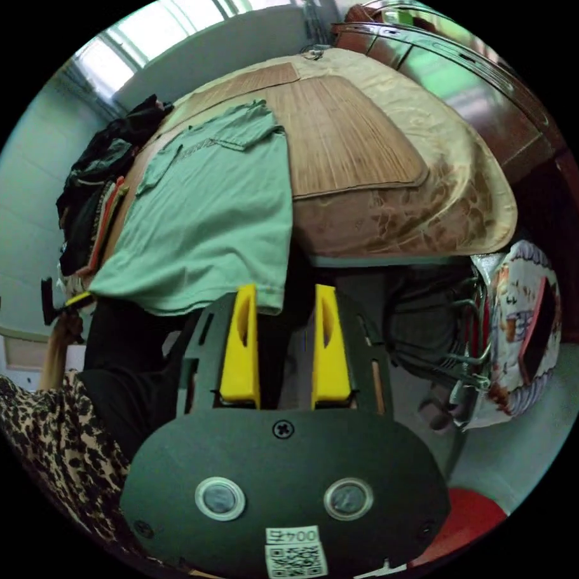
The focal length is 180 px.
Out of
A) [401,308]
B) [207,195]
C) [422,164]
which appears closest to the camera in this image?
[422,164]

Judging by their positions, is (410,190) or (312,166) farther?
(312,166)

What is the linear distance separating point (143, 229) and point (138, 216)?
10.2cm

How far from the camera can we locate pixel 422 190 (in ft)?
0.774

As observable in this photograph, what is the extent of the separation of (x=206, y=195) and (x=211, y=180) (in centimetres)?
4.8

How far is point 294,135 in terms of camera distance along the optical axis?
33.6cm

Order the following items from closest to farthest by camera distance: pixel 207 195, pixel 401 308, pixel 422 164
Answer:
pixel 422 164 < pixel 207 195 < pixel 401 308

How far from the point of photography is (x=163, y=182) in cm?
43.0

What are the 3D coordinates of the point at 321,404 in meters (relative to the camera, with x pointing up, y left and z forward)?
(-0.044, -0.013, 0.059)

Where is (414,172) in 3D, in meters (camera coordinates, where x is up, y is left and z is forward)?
(0.216, -0.228, 0.236)

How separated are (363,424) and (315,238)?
1.070 ft

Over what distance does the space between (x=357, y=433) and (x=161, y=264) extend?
0.452m

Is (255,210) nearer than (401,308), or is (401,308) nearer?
(255,210)

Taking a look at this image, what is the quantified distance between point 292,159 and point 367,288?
654mm

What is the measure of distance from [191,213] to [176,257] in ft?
0.336

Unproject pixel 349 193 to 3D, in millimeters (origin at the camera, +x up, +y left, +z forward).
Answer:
(163, -102, 266)

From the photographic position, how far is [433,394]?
611mm

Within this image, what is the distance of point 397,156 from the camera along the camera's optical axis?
0.252 m

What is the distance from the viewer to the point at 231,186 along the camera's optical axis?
0.331 meters

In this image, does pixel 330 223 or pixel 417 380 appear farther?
pixel 417 380

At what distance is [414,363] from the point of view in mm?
538

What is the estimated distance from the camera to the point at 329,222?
0.302 metres

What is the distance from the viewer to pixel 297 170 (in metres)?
0.303
